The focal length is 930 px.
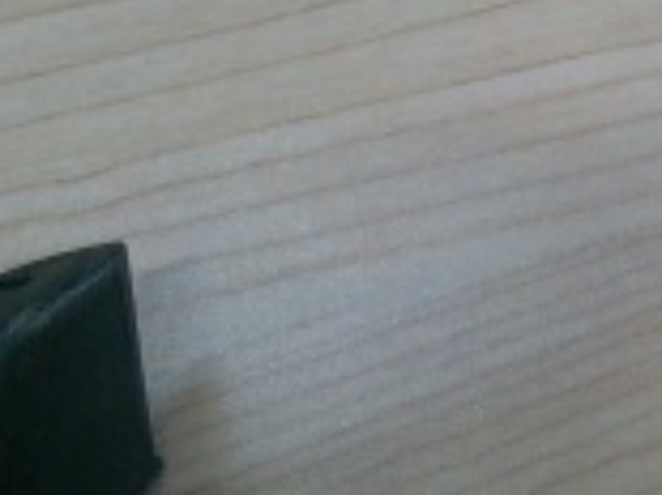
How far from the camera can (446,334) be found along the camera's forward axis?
0.124 meters

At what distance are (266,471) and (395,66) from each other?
2.44 inches

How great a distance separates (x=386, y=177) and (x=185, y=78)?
0.113 feet

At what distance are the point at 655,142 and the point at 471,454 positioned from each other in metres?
0.053

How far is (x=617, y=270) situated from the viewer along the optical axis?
0.124m

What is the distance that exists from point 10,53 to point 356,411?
77 millimetres

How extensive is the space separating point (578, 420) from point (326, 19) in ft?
0.237

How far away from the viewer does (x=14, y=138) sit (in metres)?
0.144

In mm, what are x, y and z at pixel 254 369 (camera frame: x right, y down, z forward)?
(-10, 16, 126)

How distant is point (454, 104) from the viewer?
137 millimetres

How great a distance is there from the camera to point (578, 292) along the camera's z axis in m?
0.123

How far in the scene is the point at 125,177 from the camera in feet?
0.458

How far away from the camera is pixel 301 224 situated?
13.3cm

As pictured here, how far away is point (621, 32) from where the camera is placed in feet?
0.453

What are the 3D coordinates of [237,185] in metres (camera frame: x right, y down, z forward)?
(-0.013, -0.009, 0.137)

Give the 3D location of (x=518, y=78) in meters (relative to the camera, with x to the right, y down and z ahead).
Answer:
(0.028, -0.025, 0.137)

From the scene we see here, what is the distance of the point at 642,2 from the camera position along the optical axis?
0.140 m

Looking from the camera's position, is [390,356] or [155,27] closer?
[390,356]
